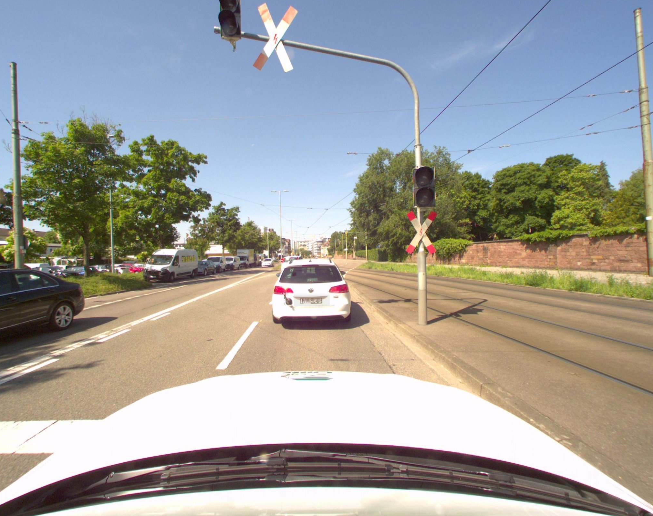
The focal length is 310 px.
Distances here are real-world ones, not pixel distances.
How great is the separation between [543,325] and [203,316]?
7518 millimetres

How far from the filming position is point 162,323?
7.27m

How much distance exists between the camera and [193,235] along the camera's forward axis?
36019 mm

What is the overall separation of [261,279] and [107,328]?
14.7 meters

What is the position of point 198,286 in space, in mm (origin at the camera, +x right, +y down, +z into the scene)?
(-7603, 1647, 17916)

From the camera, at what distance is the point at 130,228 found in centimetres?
2590

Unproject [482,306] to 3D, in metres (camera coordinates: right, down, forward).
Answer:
(3.95, 1.23, 8.39)

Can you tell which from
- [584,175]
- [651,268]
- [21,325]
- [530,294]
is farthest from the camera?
[584,175]

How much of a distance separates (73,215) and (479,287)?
810 inches

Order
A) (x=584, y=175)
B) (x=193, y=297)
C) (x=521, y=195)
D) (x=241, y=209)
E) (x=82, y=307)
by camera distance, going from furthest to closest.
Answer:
(x=521, y=195) > (x=584, y=175) > (x=241, y=209) > (x=193, y=297) > (x=82, y=307)

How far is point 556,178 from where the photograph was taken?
76.8 metres

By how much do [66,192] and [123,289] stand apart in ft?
19.3

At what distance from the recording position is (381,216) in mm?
50152

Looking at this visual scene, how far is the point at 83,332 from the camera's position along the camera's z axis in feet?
21.2

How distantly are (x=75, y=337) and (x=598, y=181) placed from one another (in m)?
83.0

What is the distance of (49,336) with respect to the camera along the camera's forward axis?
604cm

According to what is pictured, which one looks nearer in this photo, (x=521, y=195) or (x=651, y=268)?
(x=651, y=268)

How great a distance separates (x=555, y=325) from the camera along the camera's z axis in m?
6.25

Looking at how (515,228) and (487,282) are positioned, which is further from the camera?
(515,228)

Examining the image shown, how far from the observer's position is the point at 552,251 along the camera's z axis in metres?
19.6

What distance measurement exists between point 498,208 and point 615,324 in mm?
84835

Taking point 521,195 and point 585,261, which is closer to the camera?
point 585,261

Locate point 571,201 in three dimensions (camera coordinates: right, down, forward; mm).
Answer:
(48303, -11088, 66465)
